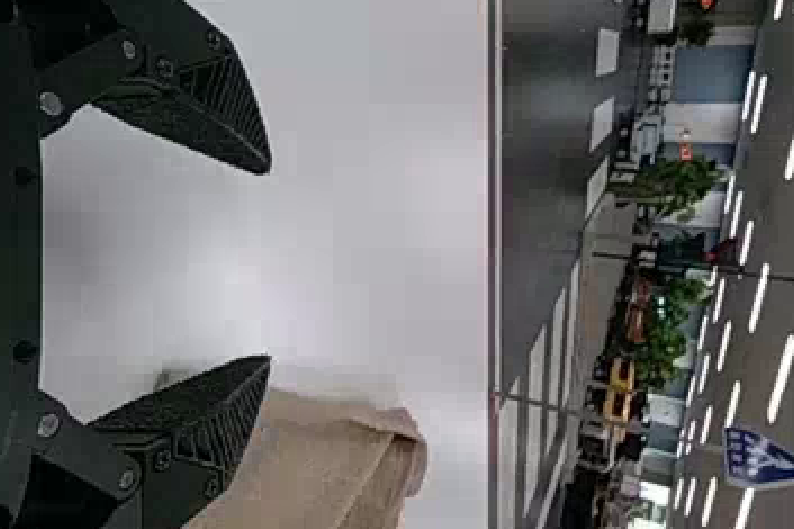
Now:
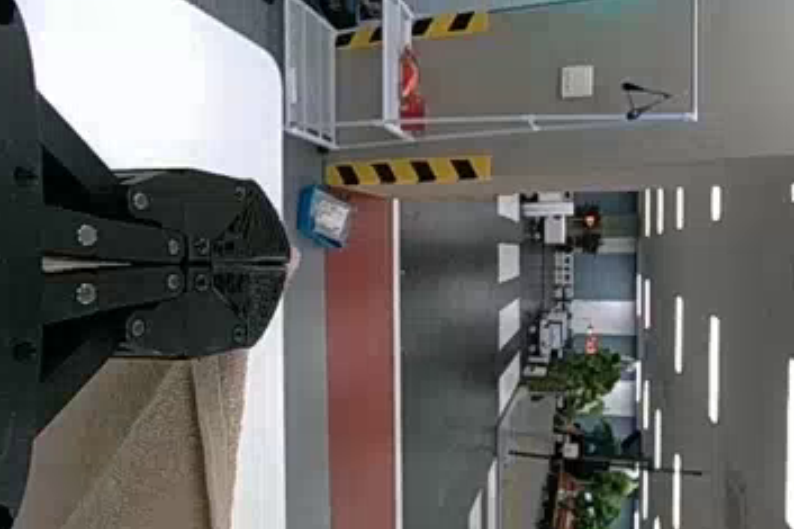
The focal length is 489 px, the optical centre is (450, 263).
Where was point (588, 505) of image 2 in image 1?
[658, 307]
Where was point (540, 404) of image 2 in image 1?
[625, 210]
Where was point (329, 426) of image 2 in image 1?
hidden
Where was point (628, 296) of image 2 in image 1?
[734, 97]
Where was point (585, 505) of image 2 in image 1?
[656, 307]
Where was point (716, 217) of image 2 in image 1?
out of view
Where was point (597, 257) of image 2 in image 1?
[705, 51]
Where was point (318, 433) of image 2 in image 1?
hidden
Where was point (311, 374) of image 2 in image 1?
hidden
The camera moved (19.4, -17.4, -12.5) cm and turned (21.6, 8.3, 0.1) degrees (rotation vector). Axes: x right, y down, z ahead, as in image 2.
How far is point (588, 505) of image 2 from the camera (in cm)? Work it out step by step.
Same point in image 1: (658, 307)
Lens distortion: small
Without the rotation = (658, 307) rotated by (-21.6, -8.3, -0.1) degrees = (596, 501)
Parallax in x = 596 - 588 = 8 px, too small to triangulate
Estimated depth ≈ 1144.2 cm
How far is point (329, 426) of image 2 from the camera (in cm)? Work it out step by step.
Same point in image 1: hidden, so can't triangulate
Estimated depth ≈ 240.4 cm
